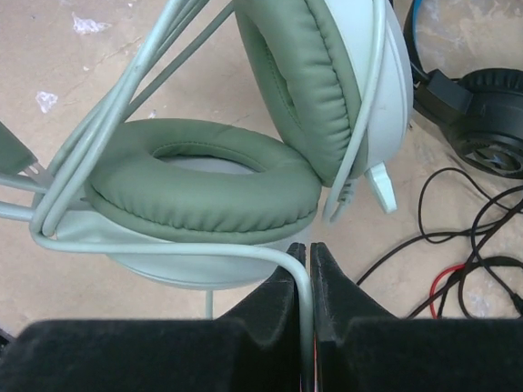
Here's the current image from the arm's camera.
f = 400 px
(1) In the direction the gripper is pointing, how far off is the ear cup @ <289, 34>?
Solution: About 5.0 cm, forward only.
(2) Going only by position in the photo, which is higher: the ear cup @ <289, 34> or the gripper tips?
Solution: In the photo, the ear cup @ <289, 34> appears higher than the gripper tips.
